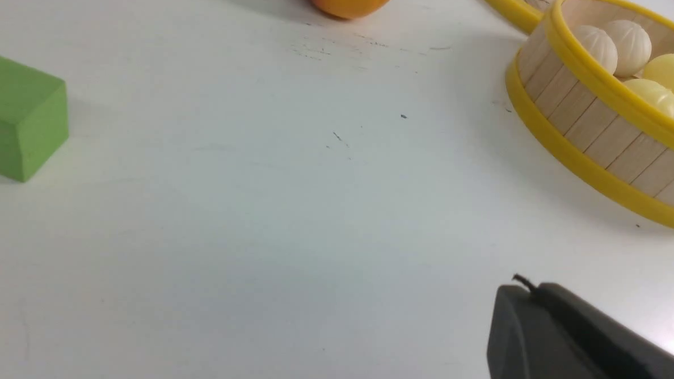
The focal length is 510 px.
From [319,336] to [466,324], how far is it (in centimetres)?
7.5

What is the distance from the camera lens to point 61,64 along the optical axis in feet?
0.889

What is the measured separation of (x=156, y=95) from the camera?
280 mm

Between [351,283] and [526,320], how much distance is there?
0.143 metres

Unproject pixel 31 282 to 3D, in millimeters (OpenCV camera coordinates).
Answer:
(-113, 35, 189)

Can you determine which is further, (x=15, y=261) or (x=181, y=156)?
(x=181, y=156)

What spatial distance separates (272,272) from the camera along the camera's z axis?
22.7 centimetres

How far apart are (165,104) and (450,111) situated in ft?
0.652

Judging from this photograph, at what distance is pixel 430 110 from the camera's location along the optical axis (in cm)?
36.3

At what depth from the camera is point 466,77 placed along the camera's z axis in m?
0.415

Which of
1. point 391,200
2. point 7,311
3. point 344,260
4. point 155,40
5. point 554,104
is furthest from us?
point 554,104

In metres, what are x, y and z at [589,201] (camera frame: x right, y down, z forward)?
(0.172, 0.008, 0.353)

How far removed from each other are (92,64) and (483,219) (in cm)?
23.6

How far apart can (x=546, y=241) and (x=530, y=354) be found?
0.776ft

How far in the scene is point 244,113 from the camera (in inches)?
11.58

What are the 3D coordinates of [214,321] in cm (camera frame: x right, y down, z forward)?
(-4.9, 5.2, 20.3)

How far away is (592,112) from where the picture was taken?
1.156 feet

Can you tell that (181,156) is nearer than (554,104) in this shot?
Yes

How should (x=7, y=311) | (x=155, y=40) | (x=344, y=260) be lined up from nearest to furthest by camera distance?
(x=7, y=311) < (x=344, y=260) < (x=155, y=40)

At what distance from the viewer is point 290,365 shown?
0.659 feet

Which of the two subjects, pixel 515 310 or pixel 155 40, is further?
pixel 155 40

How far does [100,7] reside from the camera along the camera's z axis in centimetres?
31.6

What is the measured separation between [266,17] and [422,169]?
0.540ft
